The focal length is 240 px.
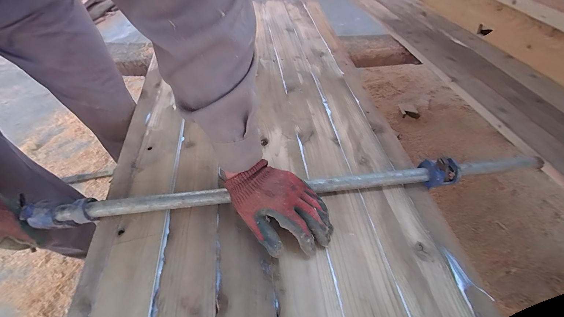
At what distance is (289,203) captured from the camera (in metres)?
0.350

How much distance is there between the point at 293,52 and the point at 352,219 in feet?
1.852

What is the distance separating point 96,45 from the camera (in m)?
0.510

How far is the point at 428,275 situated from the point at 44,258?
116.1 cm

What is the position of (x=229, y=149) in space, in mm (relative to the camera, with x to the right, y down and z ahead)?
(-73, -13, 331)

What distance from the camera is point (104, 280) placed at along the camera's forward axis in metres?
0.337

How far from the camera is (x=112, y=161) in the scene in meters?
1.113

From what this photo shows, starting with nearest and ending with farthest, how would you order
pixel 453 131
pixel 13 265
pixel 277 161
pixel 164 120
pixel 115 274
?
pixel 115 274 < pixel 277 161 < pixel 164 120 < pixel 13 265 < pixel 453 131

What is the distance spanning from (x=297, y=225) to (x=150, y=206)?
9.45 inches

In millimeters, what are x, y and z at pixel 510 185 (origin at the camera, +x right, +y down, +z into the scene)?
(969, 116, 1018)

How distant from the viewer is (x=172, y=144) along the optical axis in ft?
1.654

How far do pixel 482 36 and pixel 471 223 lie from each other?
0.680 metres

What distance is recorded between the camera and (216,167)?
46.9 cm

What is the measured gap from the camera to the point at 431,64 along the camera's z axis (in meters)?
0.697

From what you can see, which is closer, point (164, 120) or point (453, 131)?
point (164, 120)

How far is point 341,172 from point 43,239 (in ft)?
1.724

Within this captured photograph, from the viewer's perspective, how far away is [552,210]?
948 millimetres

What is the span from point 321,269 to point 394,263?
11.2 centimetres

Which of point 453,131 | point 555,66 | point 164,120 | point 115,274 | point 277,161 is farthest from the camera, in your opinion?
point 453,131

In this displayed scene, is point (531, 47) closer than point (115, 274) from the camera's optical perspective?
No

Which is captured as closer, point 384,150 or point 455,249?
point 455,249

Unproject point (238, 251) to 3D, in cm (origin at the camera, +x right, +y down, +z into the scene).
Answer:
(-6.7, 14.2, 36.7)

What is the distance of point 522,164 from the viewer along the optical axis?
18.25 inches
